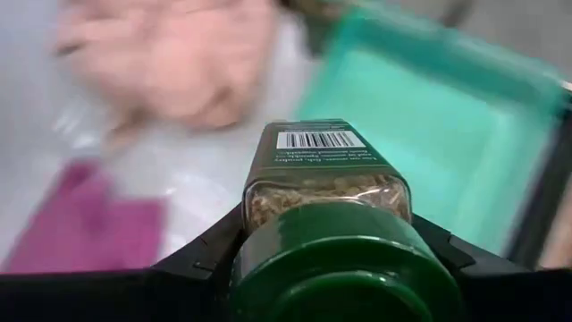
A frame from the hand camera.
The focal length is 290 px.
Q: Tell me the distance from the viewpoint to the surface at column 427, row 155.
[A] 99 mm [B] 172 mm [C] 299 mm [D] 519 mm
A: C
Q: Tell me the distance from the viewpoint to the surface at column 450, row 112.
[A] 655 mm [B] 1402 mm [C] 306 mm
A: C
Q: Tell me the distance from the viewpoint to the surface at column 262, row 51.
[A] 217 mm [B] 312 mm [C] 450 mm
A: B
Q: Tell me the distance from the viewpoint to the surface at column 177, row 93.
[A] 156 mm [B] 314 mm [C] 78 mm [D] 39 mm
A: B
